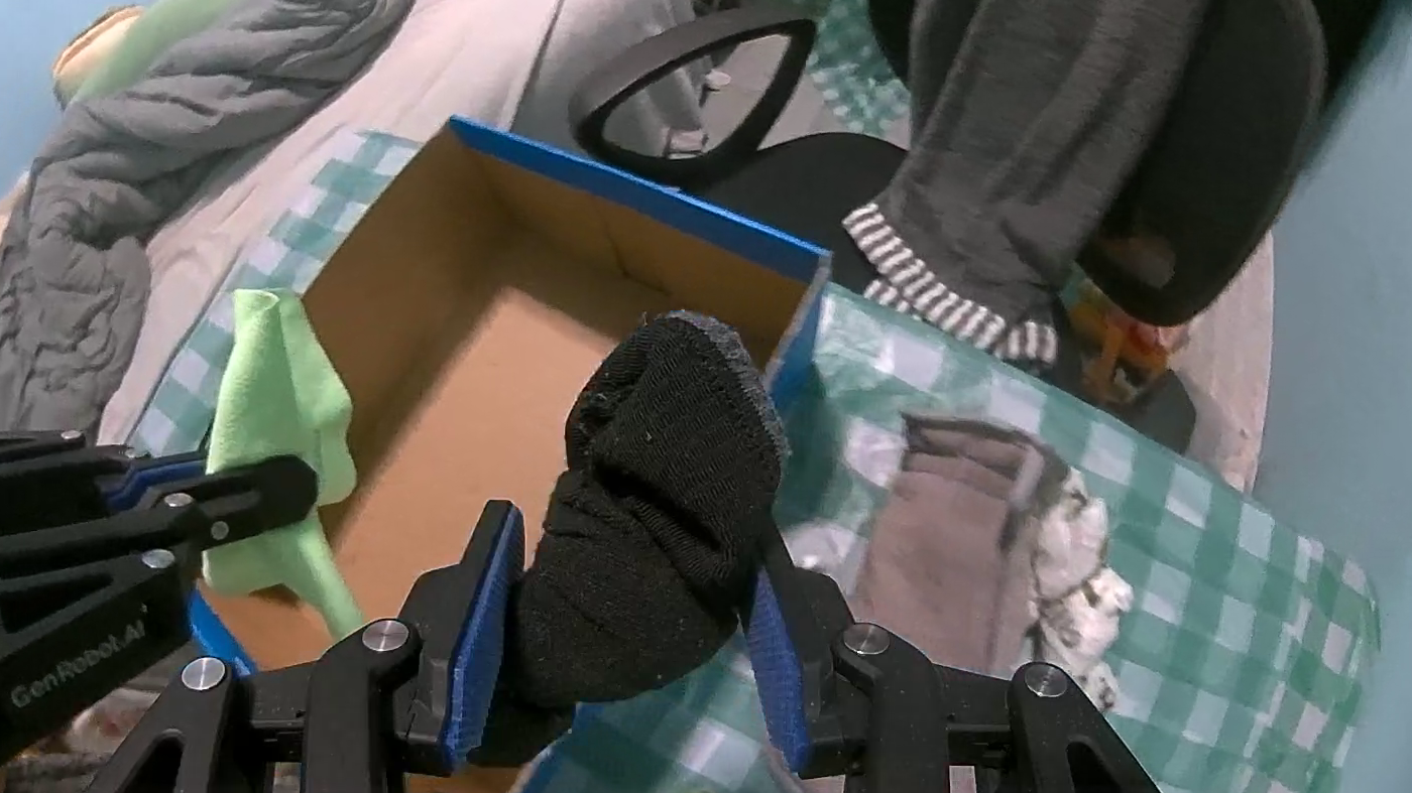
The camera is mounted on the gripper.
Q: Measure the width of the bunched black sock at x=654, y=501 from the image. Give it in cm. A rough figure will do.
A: Probably around 4 cm.
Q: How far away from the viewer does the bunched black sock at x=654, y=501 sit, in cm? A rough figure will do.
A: Approximately 10 cm.
